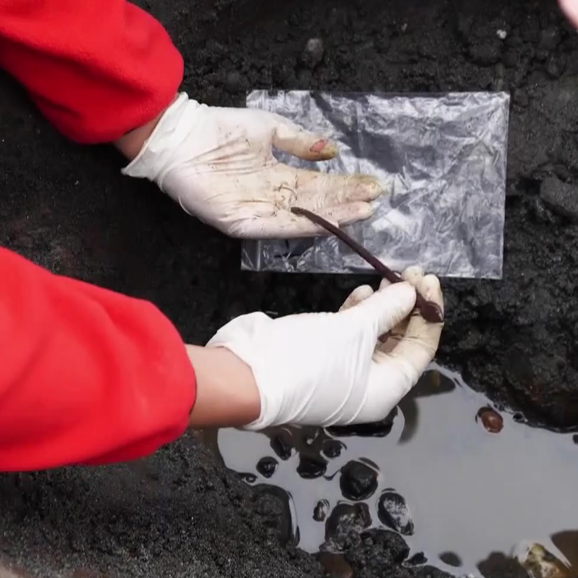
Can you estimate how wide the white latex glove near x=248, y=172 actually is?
3.9 inches.
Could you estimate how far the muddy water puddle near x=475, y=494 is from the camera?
33.0 inches.
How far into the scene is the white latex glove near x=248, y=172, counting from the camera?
31.9 inches.
